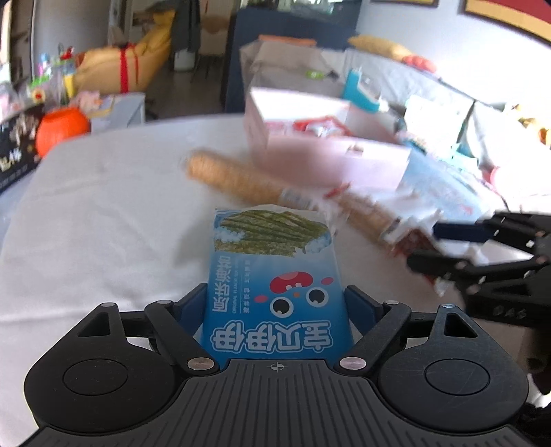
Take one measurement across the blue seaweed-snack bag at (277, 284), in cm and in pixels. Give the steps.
True span ≈ 7.4 cm
Edges: (208, 287), (340, 283)
Span in pixels = √((340 - 208)² + (287 - 283)²) = 132 px
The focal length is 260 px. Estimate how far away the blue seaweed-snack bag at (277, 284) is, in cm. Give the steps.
Distance = focal length × true span / span in pixels = 260 × 7.4 / 132 = 14.6 cm
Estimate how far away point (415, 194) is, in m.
0.349
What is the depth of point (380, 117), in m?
0.953
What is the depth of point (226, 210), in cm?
17.7
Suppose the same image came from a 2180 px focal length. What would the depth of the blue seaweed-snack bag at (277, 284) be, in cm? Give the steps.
Distance = focal length × true span / span in pixels = 2180 × 7.4 / 132 = 122.2 cm
